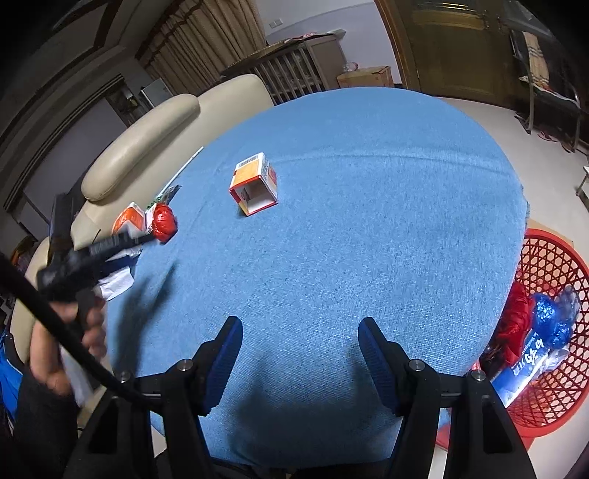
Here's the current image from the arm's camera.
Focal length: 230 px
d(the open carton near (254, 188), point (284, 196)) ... 4 cm
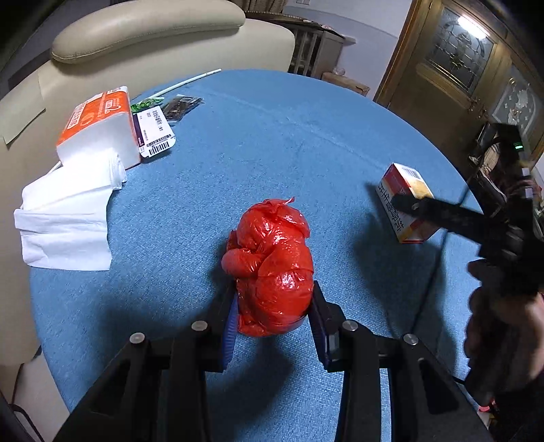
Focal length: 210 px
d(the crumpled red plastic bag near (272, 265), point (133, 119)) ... 29 cm
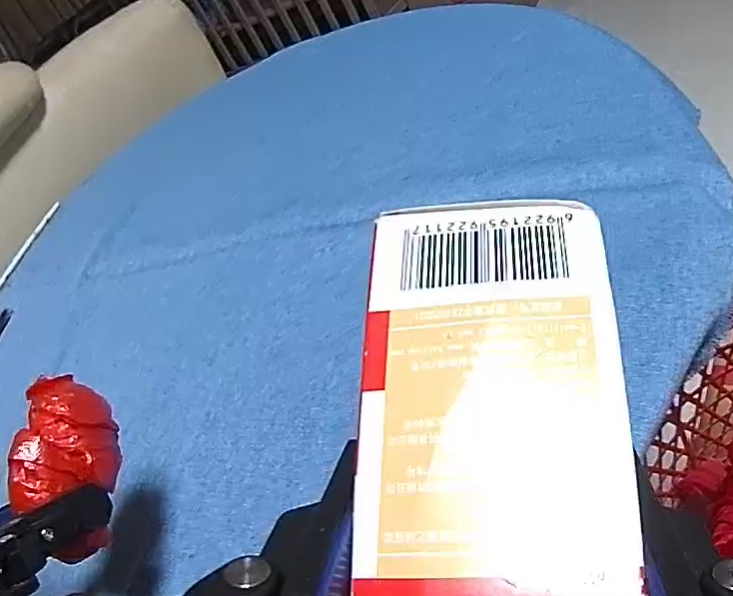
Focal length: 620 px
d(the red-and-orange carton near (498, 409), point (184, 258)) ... 44 cm
